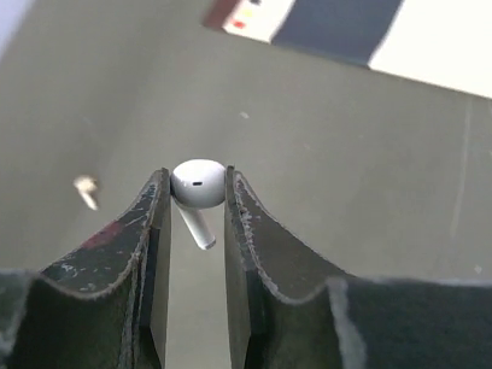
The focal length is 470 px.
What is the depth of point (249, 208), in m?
0.110
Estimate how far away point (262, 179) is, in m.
0.358
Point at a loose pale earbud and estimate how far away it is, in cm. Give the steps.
Pixel: (85, 189)
Edges: (80, 176), (98, 206)
Size in the image = sqrt((98 - 80)^2 + (206 - 176)^2) = 35 px
True size ≈ 3.4 cm
Distance from the camera = focal length * true size / size in the image = 470 * 3.4 / 35 = 45.7 cm
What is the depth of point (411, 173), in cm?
30.4
